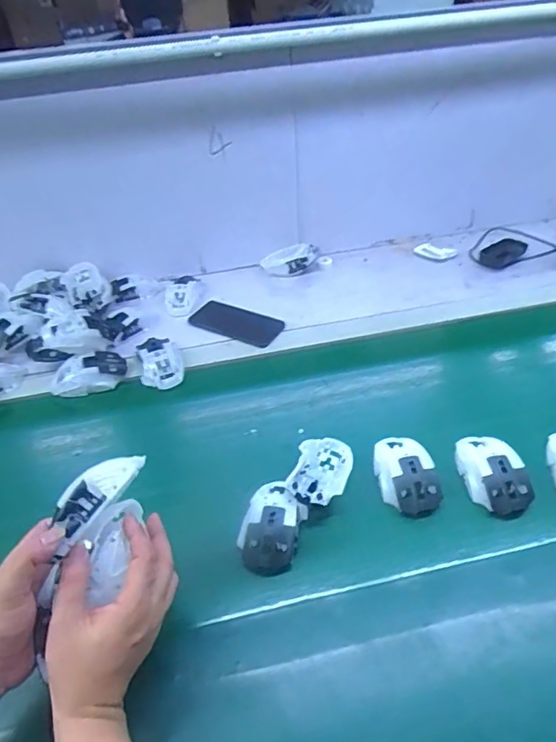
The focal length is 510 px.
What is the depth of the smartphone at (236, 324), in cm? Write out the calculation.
Edge pixels: (195, 312), (278, 336)
Real size across the view ≈ 15.0 cm
Size in pixels = √((278 − 195)² + (336 − 312)²) = 86 px
Distance from the camera = focal length × real size / size in pixels = 510 × 15.0 / 86 = 89.0 cm
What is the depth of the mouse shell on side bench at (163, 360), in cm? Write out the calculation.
Edge pixels: (159, 338), (159, 390)
Real size across the view ≈ 8.3 cm
Size in pixels = 390 − 338 = 52 px
Distance from the camera = focal length × real size / size in pixels = 510 × 8.3 / 52 = 81.4 cm
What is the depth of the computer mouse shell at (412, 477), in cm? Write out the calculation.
Edge pixels: (407, 437), (407, 517)
Real size across the view ≈ 9.6 cm
Size in pixels = 517 − 437 = 80 px
Distance from the camera = focal length × real size / size in pixels = 510 × 9.6 / 80 = 61.2 cm
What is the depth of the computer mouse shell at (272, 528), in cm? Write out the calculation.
Edge pixels: (285, 482), (257, 575)
Real size across the view ≈ 11.0 cm
Size in pixels = √((285 − 257)² + (575 − 482)²) = 97 px
Distance from the camera = focal length × real size / size in pixels = 510 × 11.0 / 97 = 57.8 cm
